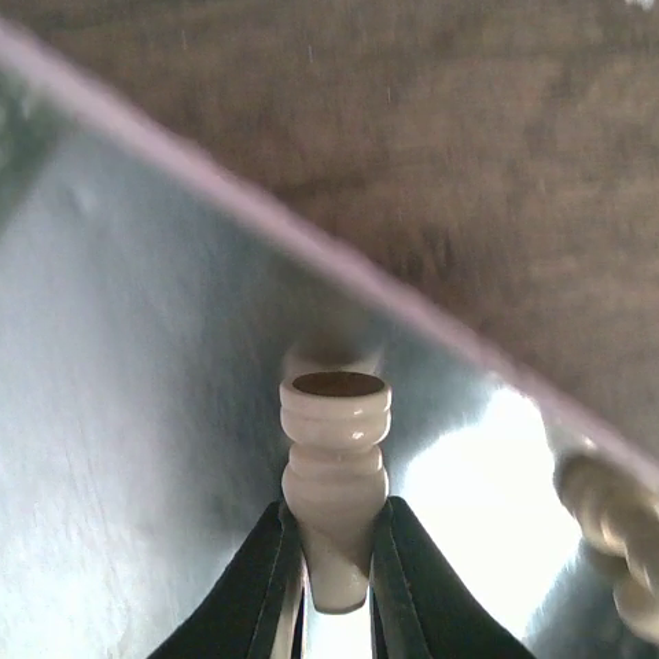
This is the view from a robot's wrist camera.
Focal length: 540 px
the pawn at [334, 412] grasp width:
16 millimetres.
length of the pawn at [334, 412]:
39 millimetres.
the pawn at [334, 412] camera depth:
78 millimetres.
